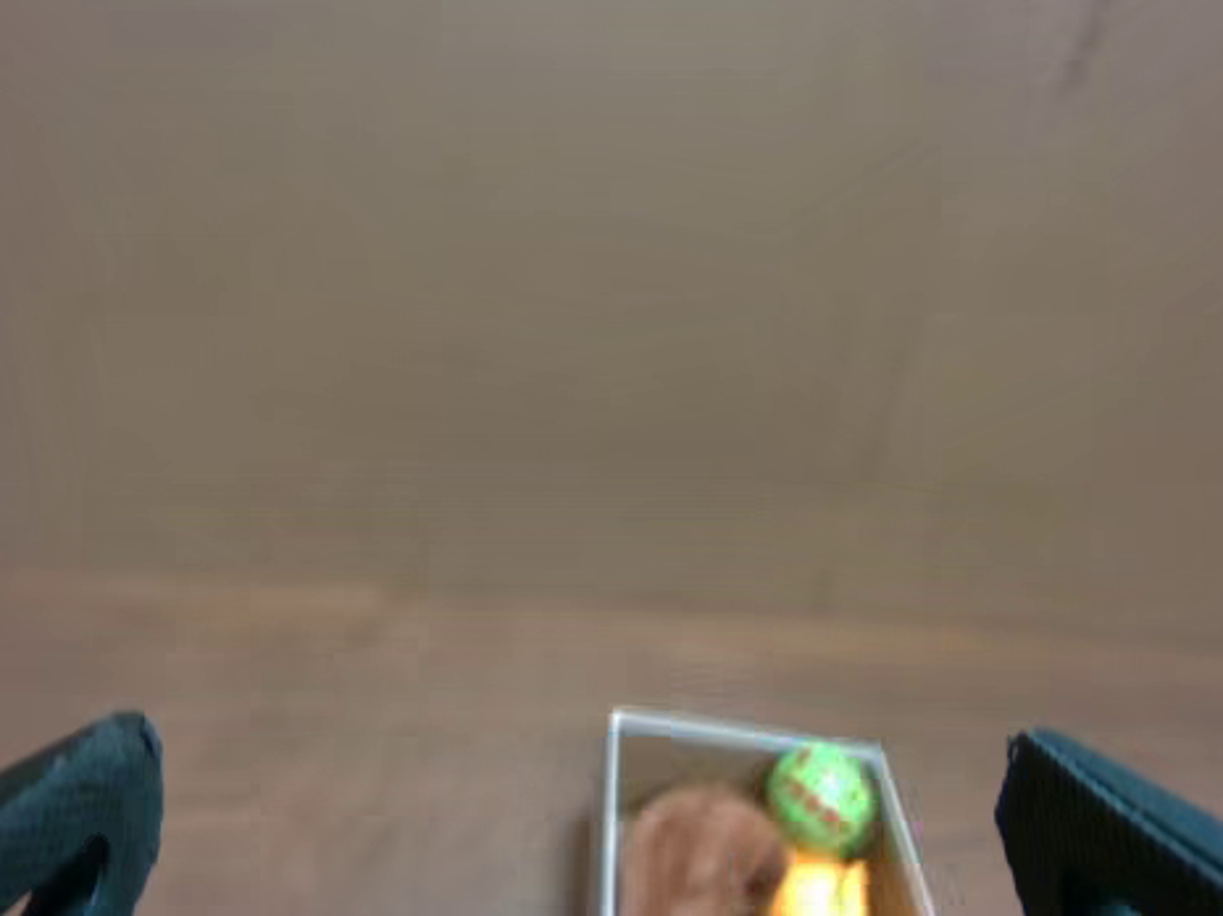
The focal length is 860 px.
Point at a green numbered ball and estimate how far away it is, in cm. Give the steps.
Location: (824, 798)
Opposite edges: (775, 774), (871, 822)
Span in pixels = √((871 − 775)² + (822 − 774)²) = 107 px
Real span ≈ 6.5 cm
Depth = focal length × real span ÷ span in pixels = 860 × 6.5 ÷ 107 = 52.2 cm
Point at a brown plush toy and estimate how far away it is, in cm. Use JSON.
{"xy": [706, 846], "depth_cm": 50.6}
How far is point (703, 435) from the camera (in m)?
0.761
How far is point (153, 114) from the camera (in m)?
0.592
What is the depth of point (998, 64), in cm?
61.6
